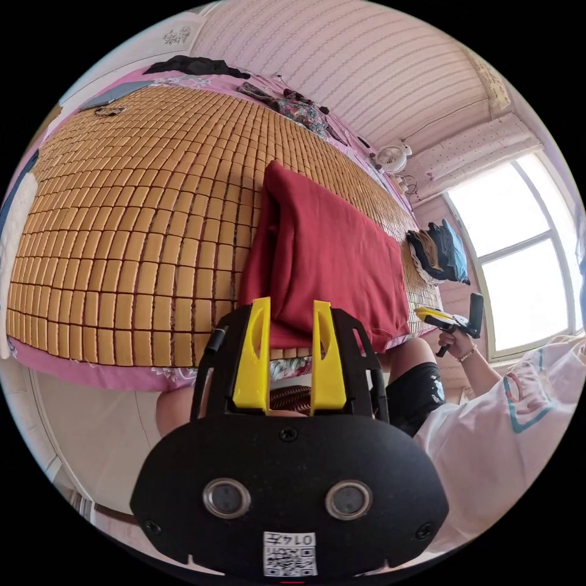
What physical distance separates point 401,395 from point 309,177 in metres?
0.722

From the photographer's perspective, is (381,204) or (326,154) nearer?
(326,154)

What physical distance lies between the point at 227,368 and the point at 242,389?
0.012 metres

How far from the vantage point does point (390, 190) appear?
3.437ft

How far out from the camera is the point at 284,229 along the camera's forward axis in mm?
256

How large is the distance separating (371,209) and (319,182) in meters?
0.309

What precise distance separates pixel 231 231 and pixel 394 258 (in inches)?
17.63

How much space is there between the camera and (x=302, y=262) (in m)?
0.256

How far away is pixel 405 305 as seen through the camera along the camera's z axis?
470mm

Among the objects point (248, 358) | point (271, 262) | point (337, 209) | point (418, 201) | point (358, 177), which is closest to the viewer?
point (248, 358)

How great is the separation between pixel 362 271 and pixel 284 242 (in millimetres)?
217

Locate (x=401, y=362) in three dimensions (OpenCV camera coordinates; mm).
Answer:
(401, 243, 558)

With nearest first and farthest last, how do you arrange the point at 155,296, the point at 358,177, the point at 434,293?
the point at 155,296 → the point at 358,177 → the point at 434,293

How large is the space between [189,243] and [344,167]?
74.0 cm

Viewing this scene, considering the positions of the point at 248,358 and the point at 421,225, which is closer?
the point at 248,358

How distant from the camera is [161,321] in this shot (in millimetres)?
170

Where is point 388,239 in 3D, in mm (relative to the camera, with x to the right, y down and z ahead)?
(282, -179, 464)

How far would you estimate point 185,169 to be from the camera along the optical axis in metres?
0.217

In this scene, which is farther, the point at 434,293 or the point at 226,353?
the point at 434,293

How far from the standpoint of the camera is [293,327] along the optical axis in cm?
26.0

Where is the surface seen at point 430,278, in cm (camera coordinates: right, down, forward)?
(79.9, -11.7, 84.0)

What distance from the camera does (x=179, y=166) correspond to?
21.0cm

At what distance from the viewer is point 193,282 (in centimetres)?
20.4
